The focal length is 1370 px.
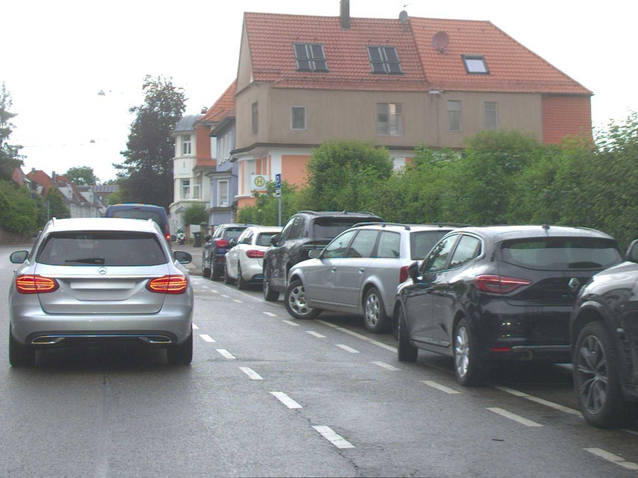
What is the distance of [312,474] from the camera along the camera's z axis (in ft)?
24.7

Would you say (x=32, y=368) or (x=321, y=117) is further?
(x=321, y=117)

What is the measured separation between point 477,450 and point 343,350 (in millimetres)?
6514

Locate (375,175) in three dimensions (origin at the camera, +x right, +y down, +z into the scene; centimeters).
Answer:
(138, -155, 3352)

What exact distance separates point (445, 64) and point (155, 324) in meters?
61.9

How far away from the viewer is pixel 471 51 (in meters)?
73.9

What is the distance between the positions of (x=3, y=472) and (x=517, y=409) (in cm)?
401

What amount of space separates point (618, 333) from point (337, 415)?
6.81 feet

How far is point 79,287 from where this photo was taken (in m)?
12.3

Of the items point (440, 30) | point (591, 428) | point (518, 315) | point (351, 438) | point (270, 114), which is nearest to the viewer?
point (351, 438)

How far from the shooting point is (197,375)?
1222 centimetres

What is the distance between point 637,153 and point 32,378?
32.0 ft

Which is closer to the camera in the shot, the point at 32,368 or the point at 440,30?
the point at 32,368

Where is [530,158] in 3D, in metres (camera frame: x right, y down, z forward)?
(3.88, -1.47, 25.10)

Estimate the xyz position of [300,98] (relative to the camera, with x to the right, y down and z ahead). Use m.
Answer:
(-0.98, -7.18, 70.35)

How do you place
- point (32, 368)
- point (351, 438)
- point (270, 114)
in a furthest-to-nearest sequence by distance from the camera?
point (270, 114), point (32, 368), point (351, 438)

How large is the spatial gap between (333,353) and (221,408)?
4652mm

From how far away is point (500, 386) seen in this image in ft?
37.6

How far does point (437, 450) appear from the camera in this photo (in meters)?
8.30

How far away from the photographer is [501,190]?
24764mm

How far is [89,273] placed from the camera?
12.3 meters

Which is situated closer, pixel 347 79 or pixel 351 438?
pixel 351 438

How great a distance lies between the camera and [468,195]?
2660 cm
